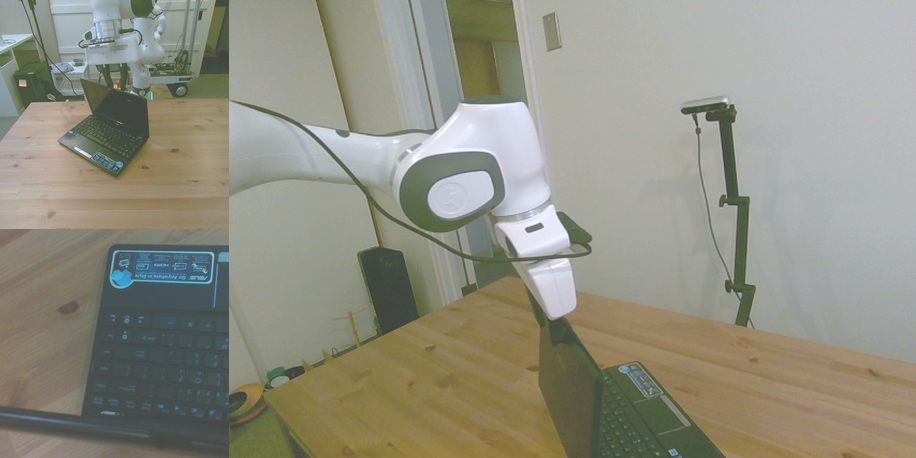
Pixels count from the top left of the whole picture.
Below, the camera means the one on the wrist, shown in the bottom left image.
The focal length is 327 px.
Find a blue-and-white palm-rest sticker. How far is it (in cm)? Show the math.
Position in the image: (160, 267)
Edges: (111, 268), (212, 270)
Size in pixels = sqrt((212 - 111)^2 + (270 - 268)^2) = 101 px
True size: about 10.8 cm
Depth = focal length * true size / size in pixels = 327 * 10.8 / 101 = 35.0 cm
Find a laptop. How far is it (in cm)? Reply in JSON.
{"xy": [206, 366], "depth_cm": 31.6}
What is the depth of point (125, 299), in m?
0.347
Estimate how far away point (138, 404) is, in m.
0.321
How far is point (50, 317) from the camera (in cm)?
37.3
